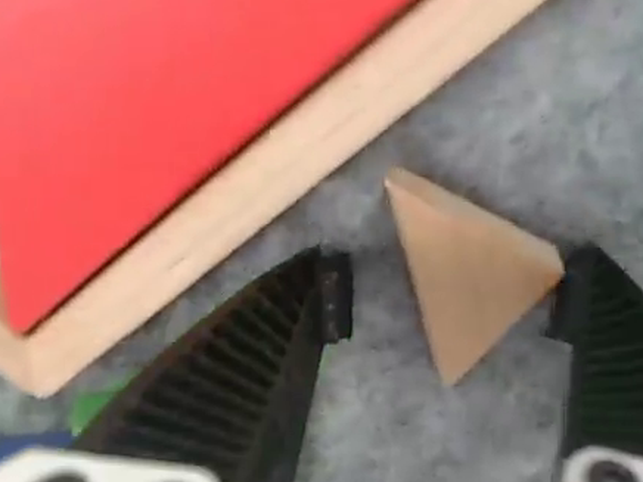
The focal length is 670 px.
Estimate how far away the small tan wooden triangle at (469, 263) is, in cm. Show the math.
Actual size ~ 2.4 cm
Edge pixels: (412, 279), (548, 242)
Size in pixels = sqrt((548 - 412)**2 + (279 - 242)**2) = 141 px
Depth = focal length * actual size / size in pixels = 670 * 2.4 / 141 = 11.4 cm
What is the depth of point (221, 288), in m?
0.12
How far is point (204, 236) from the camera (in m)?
0.10
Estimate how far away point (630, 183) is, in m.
0.11
